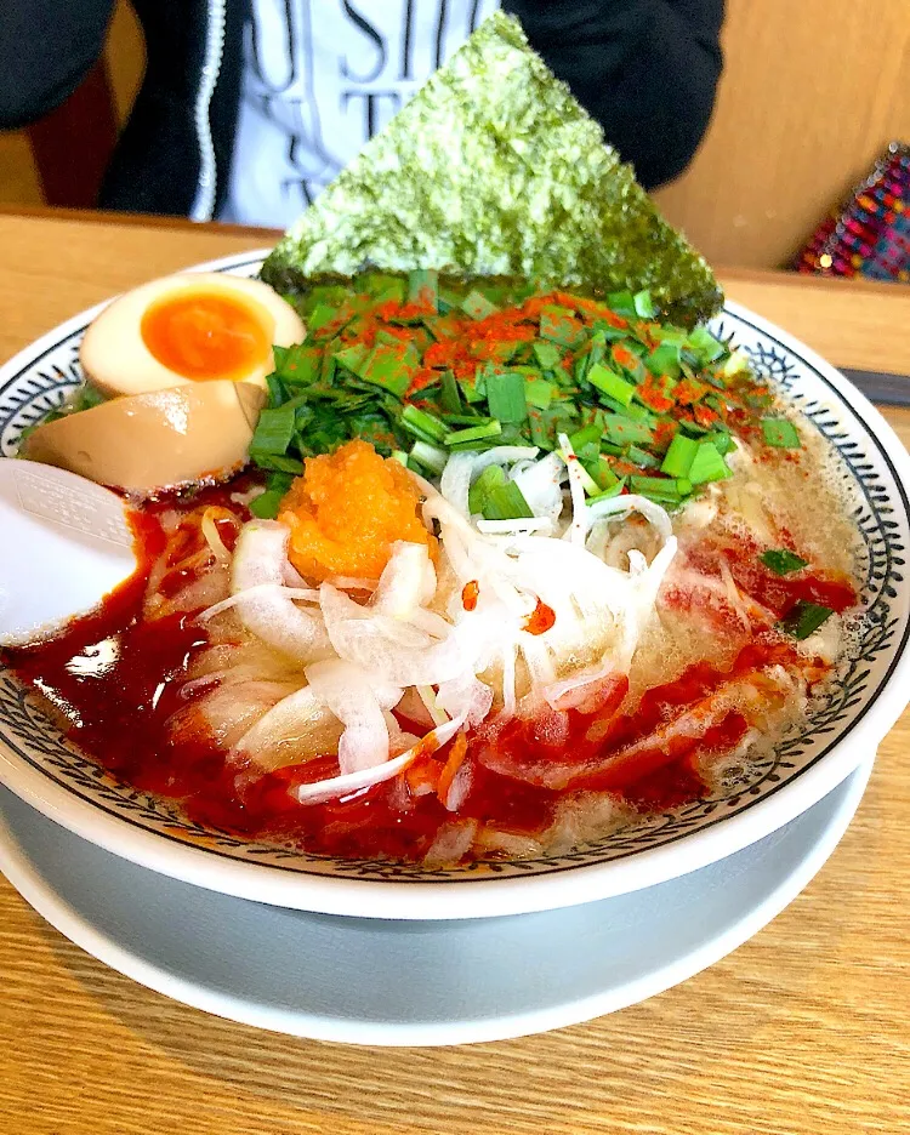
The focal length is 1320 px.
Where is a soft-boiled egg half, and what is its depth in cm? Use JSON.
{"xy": [188, 335], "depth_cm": 33.0}
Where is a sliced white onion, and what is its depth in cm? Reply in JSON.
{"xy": [377, 771], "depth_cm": 24.5}
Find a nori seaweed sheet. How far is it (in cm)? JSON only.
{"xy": [495, 190], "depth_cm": 35.4}
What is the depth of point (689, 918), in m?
0.246
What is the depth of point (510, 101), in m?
0.342
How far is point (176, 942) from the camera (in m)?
0.241
